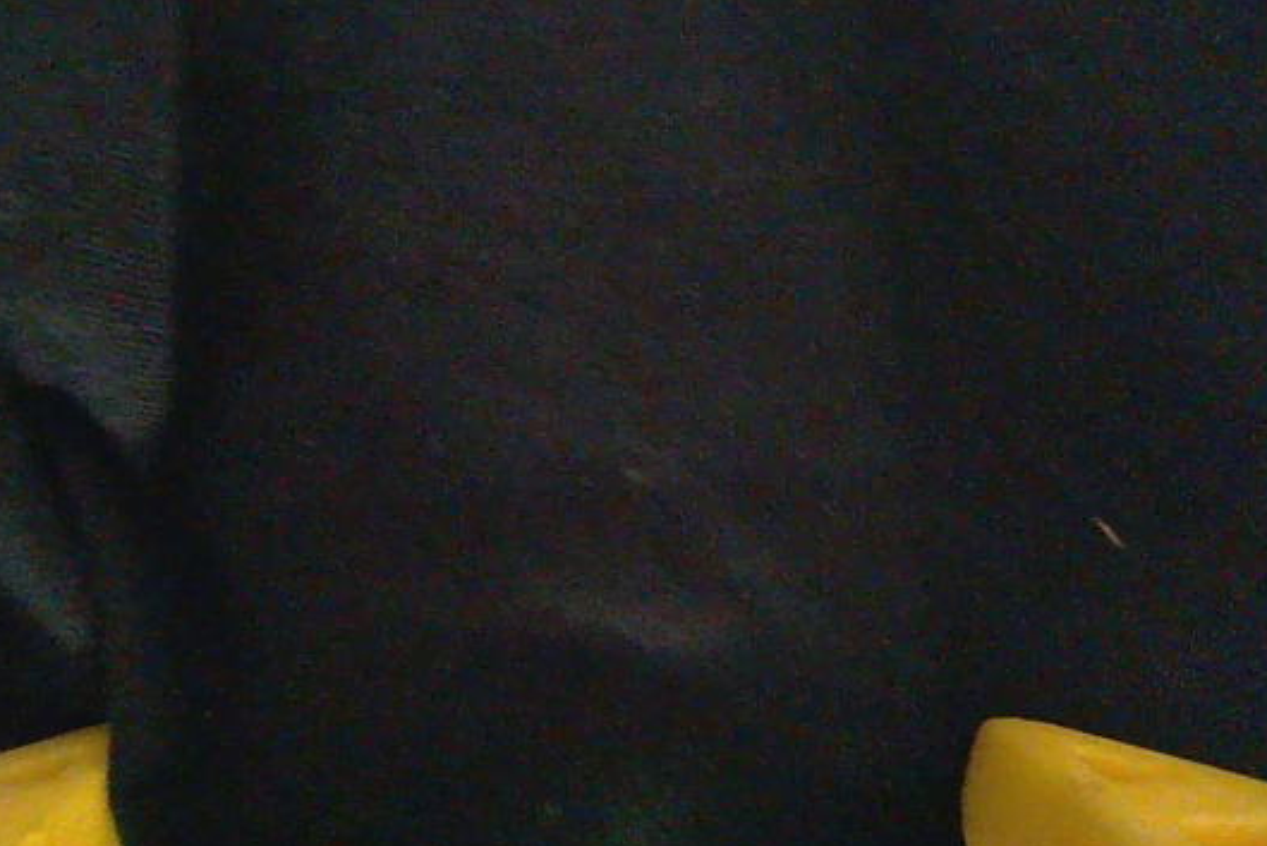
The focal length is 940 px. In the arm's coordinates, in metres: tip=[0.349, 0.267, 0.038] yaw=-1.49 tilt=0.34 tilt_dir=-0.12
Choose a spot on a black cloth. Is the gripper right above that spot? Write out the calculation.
Black cloth: at (535, 353)
Spot straight below the gripper: (575, 740)
Offset right in the picture ≈ -0.005 m
Offset up in the picture ≈ 0.041 m
Picture right, in the arm's axes = (cos(yaw), sin(yaw)) = (cos(-1.49), sin(-1.49)) = (0.081, -0.997)
Picture up, in the arm's axes = (-sin(yaw), cos(yaw)) = (0.997, 0.081)
Move = offset right × picture right + offset up × picture up = -0.005 × (0.081, -0.997) + 0.041 × (0.997, 0.081) = (0.040, 0.008) m
Goal = tip + move = (0.349, 0.267) + (0.040, 0.008) = (0.389, 0.275) m
Length of the move = √(0.040² + 0.008²) = 0.041 m
Lined up (within 0.02 m)? 0.041 ≥ 0.02, so no
